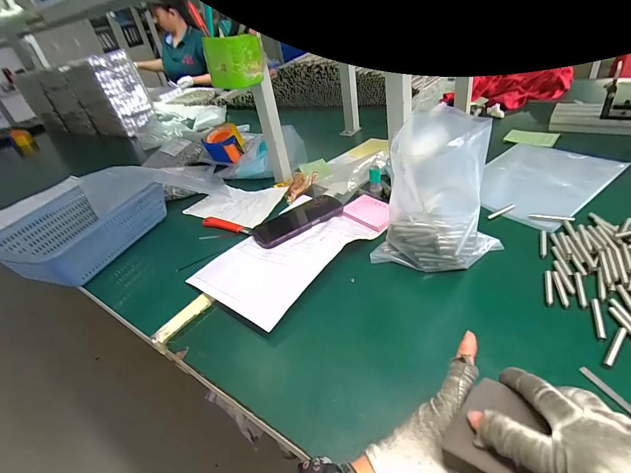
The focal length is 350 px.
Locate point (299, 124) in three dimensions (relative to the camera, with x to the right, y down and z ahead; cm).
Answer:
(-6.7, -46.3, 142.9)

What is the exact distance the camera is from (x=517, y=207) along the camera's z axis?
0.59 meters

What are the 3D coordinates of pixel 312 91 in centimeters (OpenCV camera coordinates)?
(-1.3, -56.2, 134.7)

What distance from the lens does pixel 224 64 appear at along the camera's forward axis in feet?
2.04

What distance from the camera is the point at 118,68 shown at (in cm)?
157.5

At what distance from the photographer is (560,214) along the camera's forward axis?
0.56m

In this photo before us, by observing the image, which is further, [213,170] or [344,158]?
[213,170]

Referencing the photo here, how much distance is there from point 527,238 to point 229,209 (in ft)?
1.90

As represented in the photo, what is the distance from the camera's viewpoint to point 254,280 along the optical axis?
553 millimetres

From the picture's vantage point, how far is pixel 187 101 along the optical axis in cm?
206.8

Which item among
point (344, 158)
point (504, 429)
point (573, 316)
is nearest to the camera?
point (504, 429)

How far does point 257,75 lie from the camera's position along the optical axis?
0.65 meters

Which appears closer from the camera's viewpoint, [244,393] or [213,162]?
[244,393]

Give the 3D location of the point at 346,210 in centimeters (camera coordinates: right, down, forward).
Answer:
(5.9, -4.9, 65.4)

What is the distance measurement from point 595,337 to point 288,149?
0.70 meters

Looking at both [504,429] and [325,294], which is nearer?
[504,429]

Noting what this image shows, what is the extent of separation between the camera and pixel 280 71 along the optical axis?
137.1 cm

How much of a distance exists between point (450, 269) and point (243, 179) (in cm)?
60.0

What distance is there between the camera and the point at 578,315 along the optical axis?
0.40m

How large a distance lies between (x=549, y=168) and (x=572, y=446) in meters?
0.62

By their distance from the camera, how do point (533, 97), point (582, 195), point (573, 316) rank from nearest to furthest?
point (573, 316), point (582, 195), point (533, 97)

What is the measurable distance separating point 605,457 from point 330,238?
417 mm

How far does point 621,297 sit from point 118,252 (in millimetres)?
814
